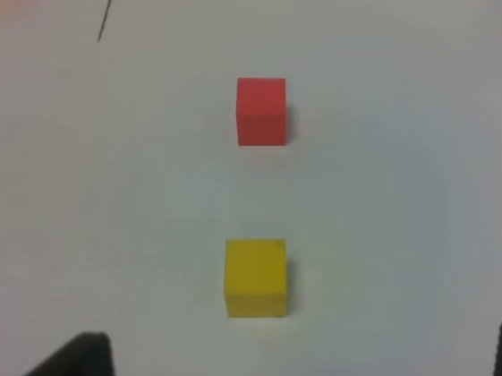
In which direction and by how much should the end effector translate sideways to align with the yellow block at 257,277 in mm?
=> left: 11 millimetres
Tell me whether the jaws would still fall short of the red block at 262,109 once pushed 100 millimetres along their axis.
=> yes
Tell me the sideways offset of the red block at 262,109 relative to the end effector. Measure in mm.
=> left: 7 millimetres
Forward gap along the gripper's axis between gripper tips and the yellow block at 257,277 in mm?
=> 209 millimetres
